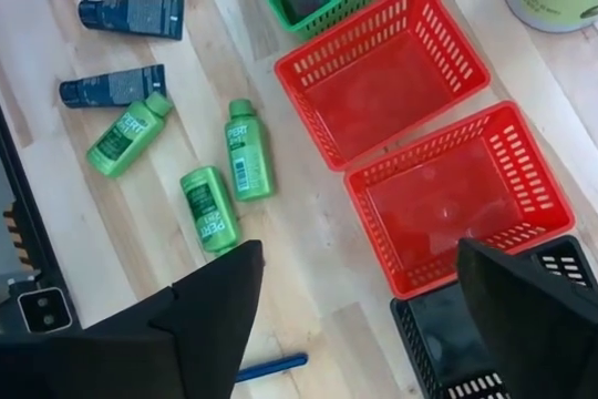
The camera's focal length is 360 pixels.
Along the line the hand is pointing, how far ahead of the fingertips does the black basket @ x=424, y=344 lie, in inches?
About 6.6 inches
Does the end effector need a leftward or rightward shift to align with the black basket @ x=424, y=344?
Right
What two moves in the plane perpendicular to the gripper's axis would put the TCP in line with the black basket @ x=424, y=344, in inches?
2.9 inches right / 7.3 inches down
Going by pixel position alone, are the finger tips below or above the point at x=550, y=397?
Above
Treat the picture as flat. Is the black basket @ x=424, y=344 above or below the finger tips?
Below
